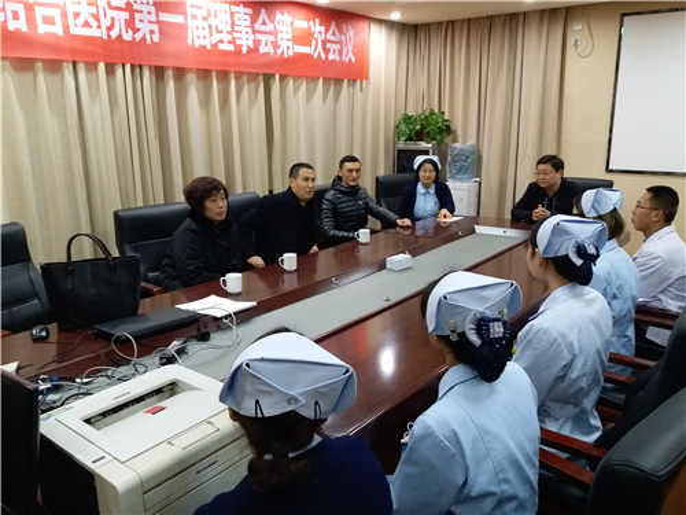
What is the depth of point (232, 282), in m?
2.66
